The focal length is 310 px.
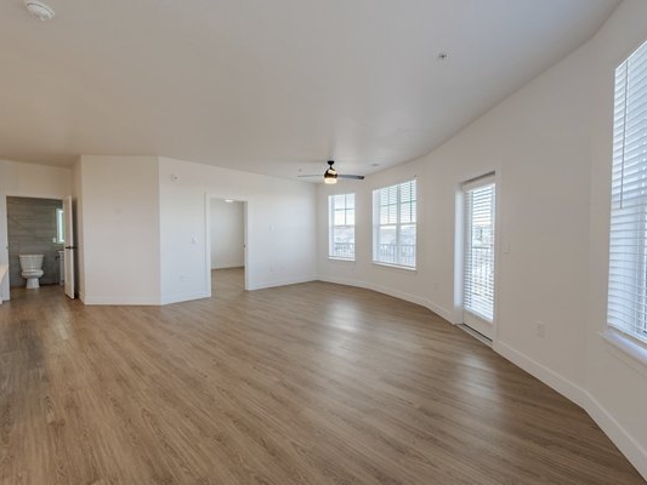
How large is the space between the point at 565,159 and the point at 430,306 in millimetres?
3390

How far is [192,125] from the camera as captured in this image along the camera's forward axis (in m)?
3.96

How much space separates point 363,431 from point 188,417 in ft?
4.14

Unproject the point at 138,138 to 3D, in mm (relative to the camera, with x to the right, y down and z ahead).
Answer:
(-2691, -1515, 4560)

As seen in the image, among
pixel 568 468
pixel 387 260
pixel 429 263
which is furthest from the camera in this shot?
pixel 387 260

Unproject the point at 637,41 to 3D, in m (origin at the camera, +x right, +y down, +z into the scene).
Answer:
(1.84, -1.17, 1.85)

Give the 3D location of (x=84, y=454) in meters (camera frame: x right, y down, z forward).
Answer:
(-1.46, 1.29, 1.91)

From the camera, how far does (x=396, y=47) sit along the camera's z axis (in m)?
2.31

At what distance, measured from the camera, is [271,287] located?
748 cm

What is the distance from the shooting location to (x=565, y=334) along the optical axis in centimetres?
258

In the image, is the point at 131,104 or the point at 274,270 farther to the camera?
the point at 274,270

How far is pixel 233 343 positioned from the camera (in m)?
3.78

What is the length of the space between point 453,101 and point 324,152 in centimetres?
238

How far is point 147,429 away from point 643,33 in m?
3.93

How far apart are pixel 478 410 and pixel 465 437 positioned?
392 millimetres

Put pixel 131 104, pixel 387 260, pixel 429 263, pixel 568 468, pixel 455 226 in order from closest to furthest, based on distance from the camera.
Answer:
pixel 568 468 < pixel 131 104 < pixel 455 226 < pixel 429 263 < pixel 387 260

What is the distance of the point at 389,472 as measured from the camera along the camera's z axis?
5.79ft

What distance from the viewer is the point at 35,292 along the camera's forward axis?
6.82 meters

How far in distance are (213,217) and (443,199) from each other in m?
8.29

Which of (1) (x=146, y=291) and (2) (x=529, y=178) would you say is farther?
(1) (x=146, y=291)

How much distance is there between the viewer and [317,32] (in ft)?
6.99

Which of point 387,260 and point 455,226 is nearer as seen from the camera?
point 455,226

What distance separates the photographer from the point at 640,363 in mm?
1786
